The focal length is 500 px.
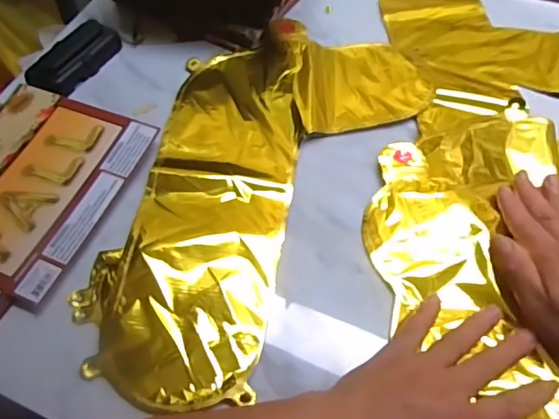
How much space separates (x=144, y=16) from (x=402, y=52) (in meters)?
0.288

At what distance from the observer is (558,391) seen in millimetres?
346

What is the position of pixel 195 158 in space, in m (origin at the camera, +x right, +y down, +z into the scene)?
(-0.077, -0.046, 0.449)

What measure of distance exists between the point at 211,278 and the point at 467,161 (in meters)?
0.246

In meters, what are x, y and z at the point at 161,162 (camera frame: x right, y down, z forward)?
(-0.109, -0.043, 0.447)

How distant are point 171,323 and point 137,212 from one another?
0.362 feet

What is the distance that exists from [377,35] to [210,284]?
0.344m

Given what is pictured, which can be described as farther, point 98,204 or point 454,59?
point 454,59

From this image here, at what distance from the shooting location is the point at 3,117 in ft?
1.529

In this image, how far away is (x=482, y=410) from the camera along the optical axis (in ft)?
1.029

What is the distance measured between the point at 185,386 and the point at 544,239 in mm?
280

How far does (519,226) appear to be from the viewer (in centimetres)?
40.4

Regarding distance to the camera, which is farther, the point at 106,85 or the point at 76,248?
the point at 106,85

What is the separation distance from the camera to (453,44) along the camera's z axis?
560 millimetres

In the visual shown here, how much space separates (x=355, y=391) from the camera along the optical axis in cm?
30.3

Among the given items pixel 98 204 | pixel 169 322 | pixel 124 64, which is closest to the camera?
pixel 169 322

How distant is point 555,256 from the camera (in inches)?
14.70

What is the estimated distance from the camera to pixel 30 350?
347 millimetres

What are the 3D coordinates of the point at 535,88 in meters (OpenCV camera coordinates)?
(0.243, -0.116, 0.518)

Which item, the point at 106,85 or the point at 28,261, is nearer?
the point at 28,261

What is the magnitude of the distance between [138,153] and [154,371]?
0.201 m

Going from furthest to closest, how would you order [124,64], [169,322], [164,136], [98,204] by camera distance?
[124,64]
[164,136]
[98,204]
[169,322]

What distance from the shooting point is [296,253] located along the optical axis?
402mm
